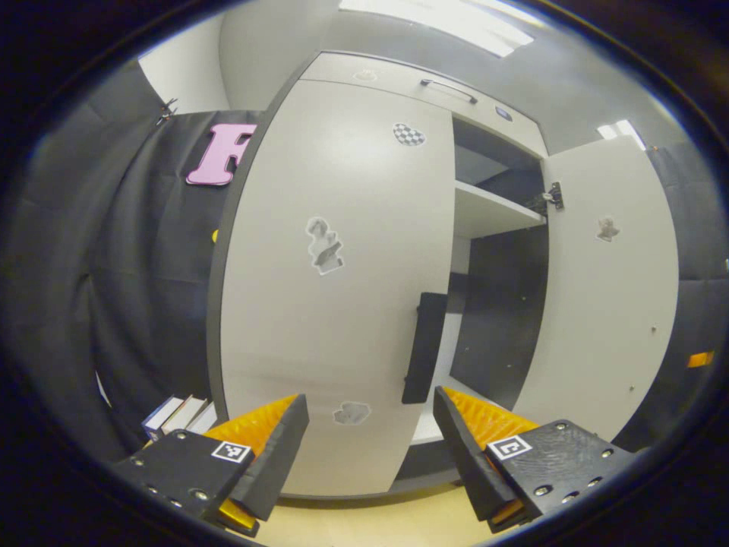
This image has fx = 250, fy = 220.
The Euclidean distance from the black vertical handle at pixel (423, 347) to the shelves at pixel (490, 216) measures 33.7 cm.
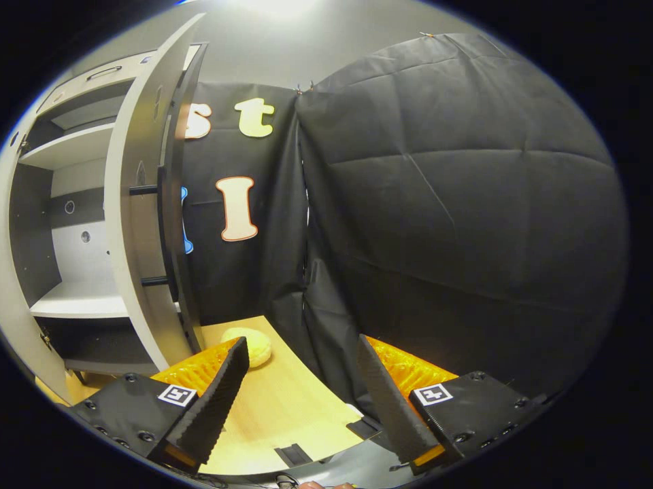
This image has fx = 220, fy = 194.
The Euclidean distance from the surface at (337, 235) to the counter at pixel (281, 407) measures 71.7 cm.
